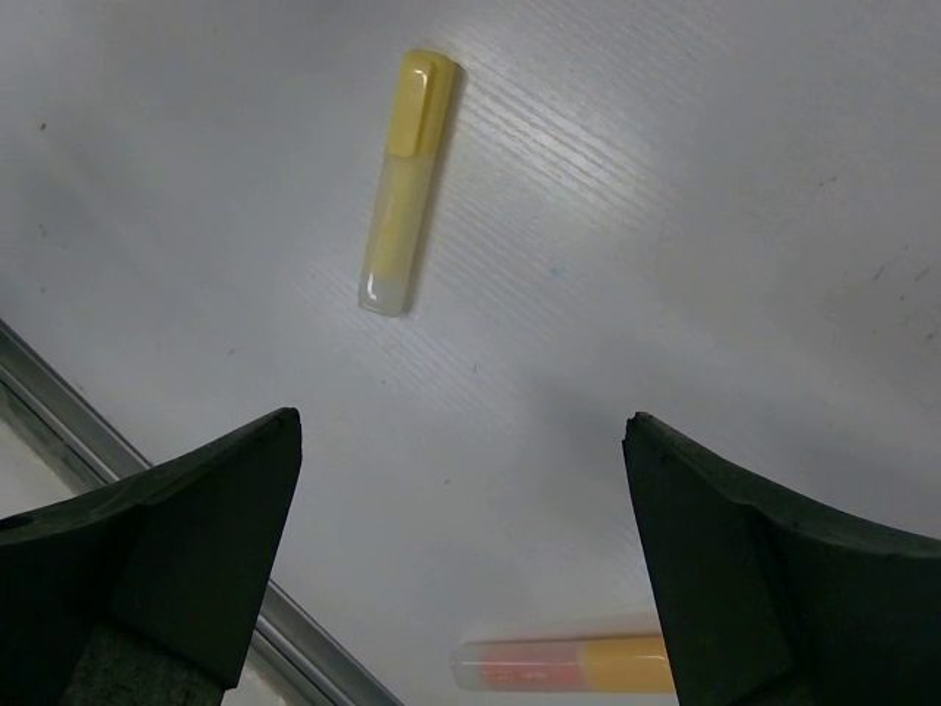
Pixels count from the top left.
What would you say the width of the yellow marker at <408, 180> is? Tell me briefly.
Best guess: 21 millimeters.
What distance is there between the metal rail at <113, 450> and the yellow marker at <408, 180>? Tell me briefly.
Approximately 290 millimeters.
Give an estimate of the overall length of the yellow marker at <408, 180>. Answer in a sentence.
I'd guess 118 millimeters.
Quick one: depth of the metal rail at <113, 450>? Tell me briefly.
Approximately 386 millimeters.
